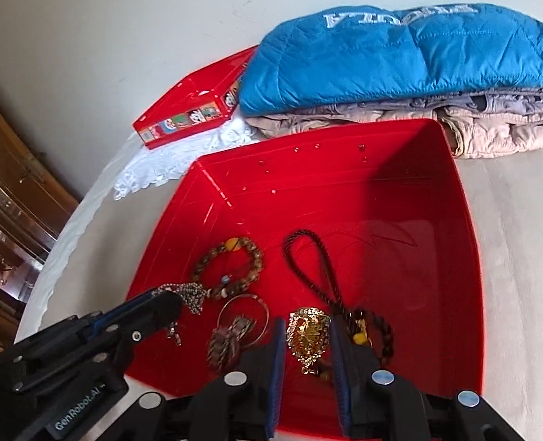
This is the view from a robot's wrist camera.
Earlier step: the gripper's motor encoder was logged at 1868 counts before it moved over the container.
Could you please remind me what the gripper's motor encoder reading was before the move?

1868 counts

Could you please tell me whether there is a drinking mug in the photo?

No, there is no drinking mug in view.

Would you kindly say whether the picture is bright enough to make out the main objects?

Yes, the scene is lit well enough to make out the main objects clearly.

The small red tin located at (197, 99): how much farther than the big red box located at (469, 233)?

30.4 cm.

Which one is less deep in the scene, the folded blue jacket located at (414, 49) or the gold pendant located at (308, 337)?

The gold pendant.

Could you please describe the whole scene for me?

A black robotic gripper reaches over an open red container holding beaded bracelets, a metal bangle and a gold-coloured ornament. Behind it are a smaller red box on white lacy fabric and a stack of folded items with a blue quilted one on top.

